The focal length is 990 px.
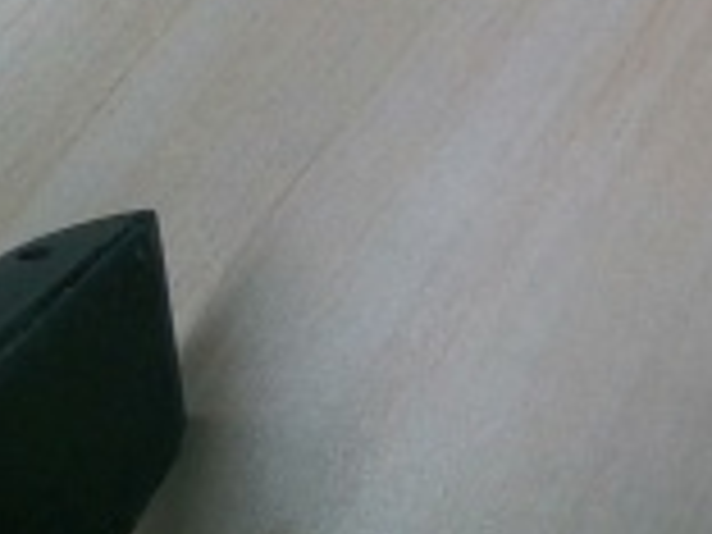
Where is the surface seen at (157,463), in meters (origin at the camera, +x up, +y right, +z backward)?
(-0.017, -0.016, -0.092)

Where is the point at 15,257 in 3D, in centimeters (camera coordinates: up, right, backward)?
(0.1, -2.5, -8.1)

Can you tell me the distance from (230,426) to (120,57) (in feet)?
0.154

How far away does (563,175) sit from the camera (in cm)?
10.6

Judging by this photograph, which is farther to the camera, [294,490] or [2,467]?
[294,490]

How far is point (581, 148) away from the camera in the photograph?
107mm

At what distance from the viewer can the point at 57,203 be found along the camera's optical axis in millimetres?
115

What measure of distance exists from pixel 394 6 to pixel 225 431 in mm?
52

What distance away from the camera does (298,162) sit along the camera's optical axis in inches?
4.42

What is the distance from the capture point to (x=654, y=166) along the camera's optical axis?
4.11 inches

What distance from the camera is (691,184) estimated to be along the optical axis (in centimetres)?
10.3

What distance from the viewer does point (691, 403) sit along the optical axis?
0.094 m

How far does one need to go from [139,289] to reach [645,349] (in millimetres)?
48

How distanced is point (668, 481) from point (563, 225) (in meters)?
0.028

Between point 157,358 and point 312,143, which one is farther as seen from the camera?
point 312,143

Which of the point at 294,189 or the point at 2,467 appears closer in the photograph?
the point at 2,467

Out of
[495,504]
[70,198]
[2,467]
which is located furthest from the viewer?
[70,198]

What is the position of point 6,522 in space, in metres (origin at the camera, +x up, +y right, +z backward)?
(-0.016, -0.022, -0.071)

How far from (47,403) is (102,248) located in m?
0.013

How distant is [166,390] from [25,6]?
6.1 centimetres

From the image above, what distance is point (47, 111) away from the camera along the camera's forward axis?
12.0cm

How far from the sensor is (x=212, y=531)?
98mm

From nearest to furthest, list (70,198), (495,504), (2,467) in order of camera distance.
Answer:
(2,467) < (495,504) < (70,198)
